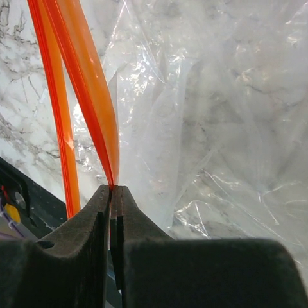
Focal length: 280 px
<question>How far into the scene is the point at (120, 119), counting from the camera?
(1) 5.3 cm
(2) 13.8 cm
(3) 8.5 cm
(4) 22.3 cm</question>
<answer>4</answer>
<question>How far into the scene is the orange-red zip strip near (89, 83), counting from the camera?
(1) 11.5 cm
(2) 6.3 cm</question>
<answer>1</answer>
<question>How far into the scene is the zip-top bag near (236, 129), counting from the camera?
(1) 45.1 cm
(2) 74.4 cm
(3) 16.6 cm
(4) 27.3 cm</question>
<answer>3</answer>
